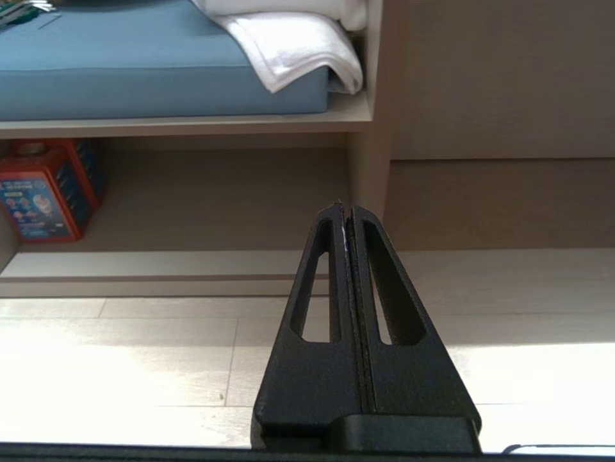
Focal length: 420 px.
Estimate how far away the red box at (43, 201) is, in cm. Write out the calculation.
True size ≈ 20.7 cm
Opposite edges: (19, 154), (63, 240)
Apparent size = √((63 − 19)² + (240 − 154)²) = 97 px
Distance = focal length × true size / apparent size = 420 × 20.7 / 97 = 89.6 cm
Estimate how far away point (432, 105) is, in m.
1.152
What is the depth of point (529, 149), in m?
1.239
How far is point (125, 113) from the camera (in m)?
0.676
